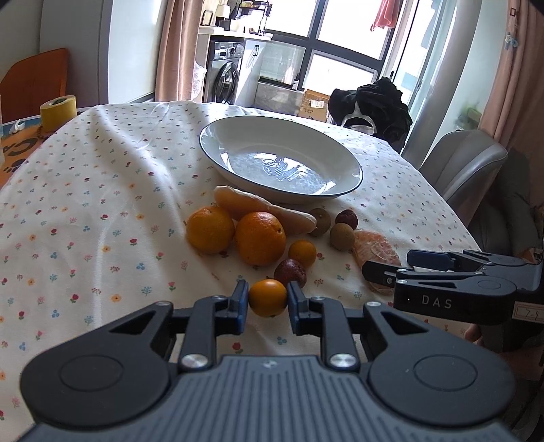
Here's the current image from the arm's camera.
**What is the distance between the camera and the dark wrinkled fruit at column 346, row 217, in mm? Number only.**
256

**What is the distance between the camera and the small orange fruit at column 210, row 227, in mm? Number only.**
190

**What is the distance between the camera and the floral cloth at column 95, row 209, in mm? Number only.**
208

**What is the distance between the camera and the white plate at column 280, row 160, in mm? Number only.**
342

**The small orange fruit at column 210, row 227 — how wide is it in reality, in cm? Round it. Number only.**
4

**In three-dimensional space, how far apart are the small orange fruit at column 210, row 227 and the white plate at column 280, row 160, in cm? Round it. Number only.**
19

